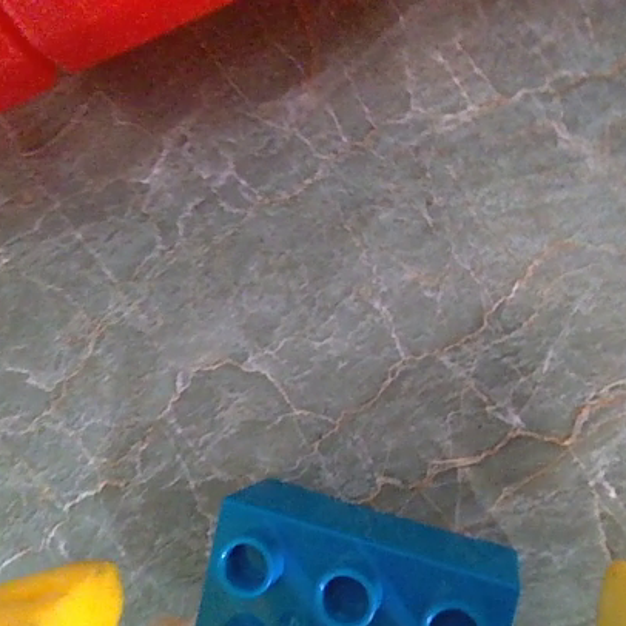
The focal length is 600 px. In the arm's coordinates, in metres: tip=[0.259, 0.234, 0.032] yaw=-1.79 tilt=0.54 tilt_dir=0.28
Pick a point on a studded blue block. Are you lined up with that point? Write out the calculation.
Studded blue block: at (350, 609)
Spot straight below the gripper: (361, 591)
Gap right in the image ≈ -0.001 m
Gap up in the image ≈ -0.001 m
Image right, in the arm's axes = (cos(yaw), sin(yaw)) = (cos(-1.79), sin(-1.79)) = (-0.217, -0.976)
Image up, in the arm's axes = (-sin(yaw), cos(yaw)) = (0.976, -0.217)
Move = gap right * image right + gap up * image up = -0.001 * (-0.217, -0.976) + (-0.001) * (0.976, -0.217) = (-0.001, 0.001) m
New position = tip + move = (0.259, 0.234) + (-0.001, 0.001) = (0.258, 0.235) m
Distance to move = sqrt((-0.001)^2 + 0.001^2) = 0.001 m
Lined up (within 0.02 m)? 0.001 < 0.02, so yes
